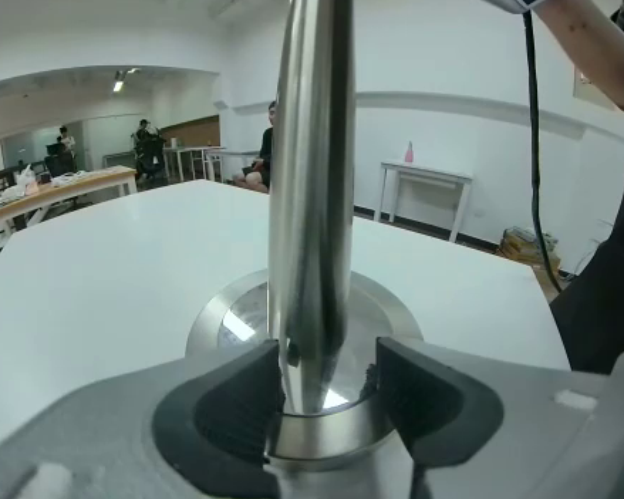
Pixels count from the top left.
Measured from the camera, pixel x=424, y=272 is 24 centimetres away.
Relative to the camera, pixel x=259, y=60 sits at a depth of 257 centimetres.
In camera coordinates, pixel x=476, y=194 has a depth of 180 centimetres.
